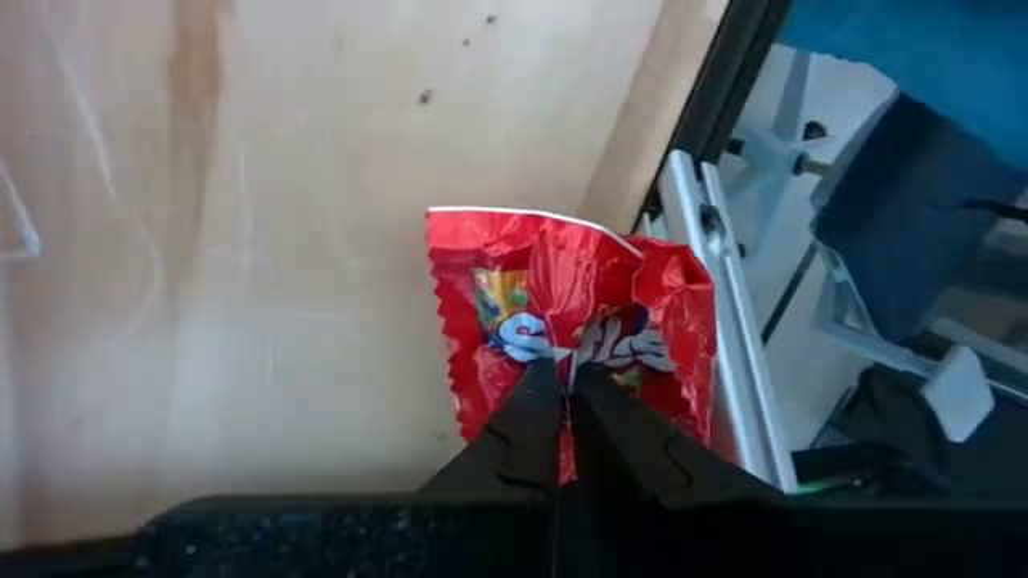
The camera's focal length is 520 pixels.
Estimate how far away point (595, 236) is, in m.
0.103
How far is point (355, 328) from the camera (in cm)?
11.1
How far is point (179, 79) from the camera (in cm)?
7.7
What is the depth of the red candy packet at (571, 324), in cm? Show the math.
True size ≈ 5.5 cm
Edge pixels: (444, 323), (714, 327)
Size in pixels = sqrt((714 - 444)^2 + (327 - 323)^2) = 270 px
Depth = focal length * true size / size in pixels = 520 * 5.5 / 270 = 10.6 cm
